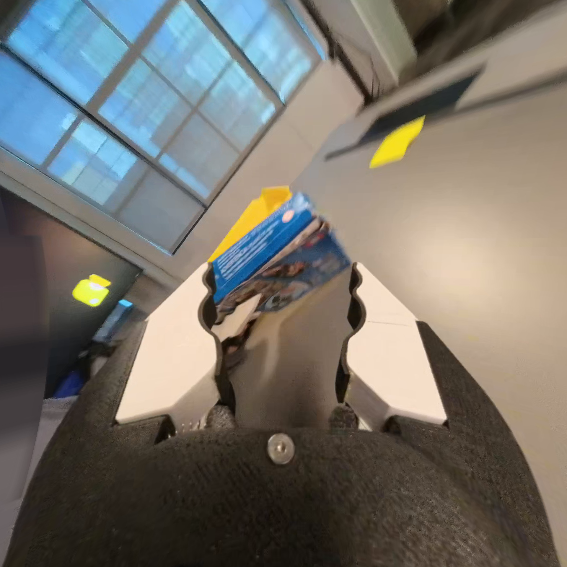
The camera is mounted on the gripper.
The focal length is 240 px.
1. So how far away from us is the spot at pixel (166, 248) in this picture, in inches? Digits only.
111.4
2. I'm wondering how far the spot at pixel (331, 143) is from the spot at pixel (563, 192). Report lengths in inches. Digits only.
26.5
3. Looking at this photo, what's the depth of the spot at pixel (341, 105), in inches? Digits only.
117.0
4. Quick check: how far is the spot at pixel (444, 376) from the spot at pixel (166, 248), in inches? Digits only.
123.8
